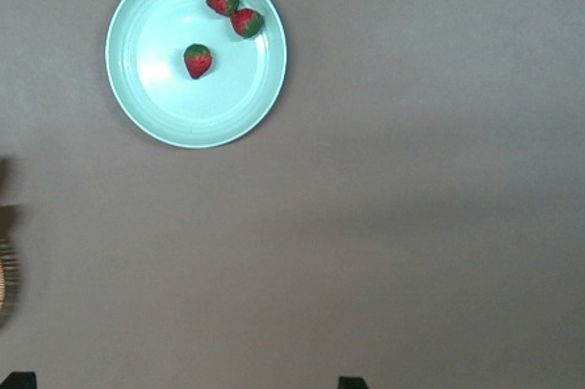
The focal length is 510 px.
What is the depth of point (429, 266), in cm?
63.5
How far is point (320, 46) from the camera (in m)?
0.581
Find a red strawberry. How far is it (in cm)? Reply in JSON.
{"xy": [196, 55], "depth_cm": 55.0}
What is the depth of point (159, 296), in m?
0.641
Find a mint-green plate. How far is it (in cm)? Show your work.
Pixel: (164, 16)
Edge pixels: (105, 54), (285, 54)
Size in the image = 285 - 105 = 180 px
Physical size ≈ 19.9 cm
Depth = focal length × physical size / size in the image = 510 × 19.9 / 180 = 56.4 cm
